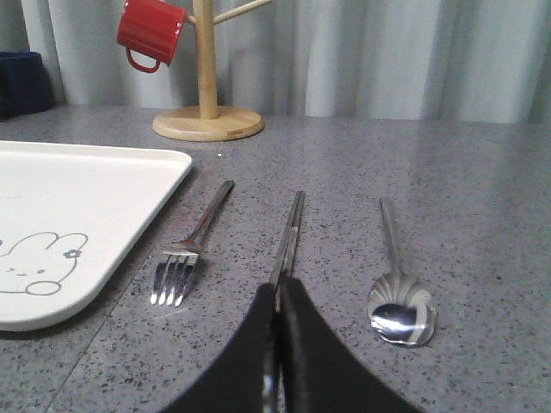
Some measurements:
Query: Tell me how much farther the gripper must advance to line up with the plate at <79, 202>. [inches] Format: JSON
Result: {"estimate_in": 9.4}
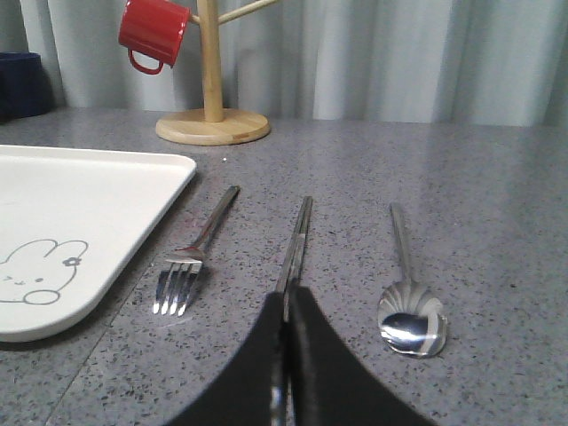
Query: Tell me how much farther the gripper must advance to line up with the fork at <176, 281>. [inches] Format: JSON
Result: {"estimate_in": 5.3}
